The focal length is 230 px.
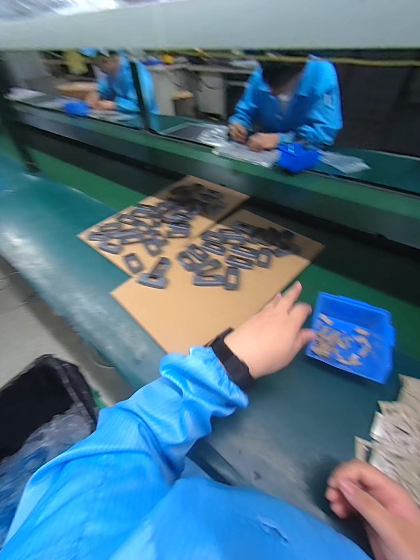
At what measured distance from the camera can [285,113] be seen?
1.162m

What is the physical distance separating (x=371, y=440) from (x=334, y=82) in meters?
1.327

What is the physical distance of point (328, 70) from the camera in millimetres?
1001

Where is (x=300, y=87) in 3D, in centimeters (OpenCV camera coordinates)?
(41.2, -87.4, 104.9)

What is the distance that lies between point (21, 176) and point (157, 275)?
923 mm

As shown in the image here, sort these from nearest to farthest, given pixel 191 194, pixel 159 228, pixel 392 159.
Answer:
pixel 159 228 < pixel 191 194 < pixel 392 159

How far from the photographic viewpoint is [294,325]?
331 mm

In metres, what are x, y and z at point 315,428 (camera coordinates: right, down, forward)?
(0.168, 0.237, 0.370)

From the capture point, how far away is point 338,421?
0.371m

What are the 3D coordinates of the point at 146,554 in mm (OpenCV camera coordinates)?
(-38, 165, 139)

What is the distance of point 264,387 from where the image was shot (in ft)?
1.339

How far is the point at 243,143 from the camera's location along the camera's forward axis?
43.83 inches

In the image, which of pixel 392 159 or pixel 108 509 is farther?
pixel 392 159

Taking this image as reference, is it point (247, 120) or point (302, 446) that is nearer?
point (302, 446)

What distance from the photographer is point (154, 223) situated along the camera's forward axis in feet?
2.454

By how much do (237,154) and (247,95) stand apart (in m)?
0.498

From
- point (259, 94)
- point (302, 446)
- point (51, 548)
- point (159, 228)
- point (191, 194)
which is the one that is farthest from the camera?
point (259, 94)

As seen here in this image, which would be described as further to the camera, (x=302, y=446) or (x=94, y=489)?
(x=302, y=446)

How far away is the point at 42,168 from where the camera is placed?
1015 mm

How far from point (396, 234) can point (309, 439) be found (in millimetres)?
924

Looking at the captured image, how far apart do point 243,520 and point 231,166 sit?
1199 mm

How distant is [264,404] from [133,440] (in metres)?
0.227

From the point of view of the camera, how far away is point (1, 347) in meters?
1.308
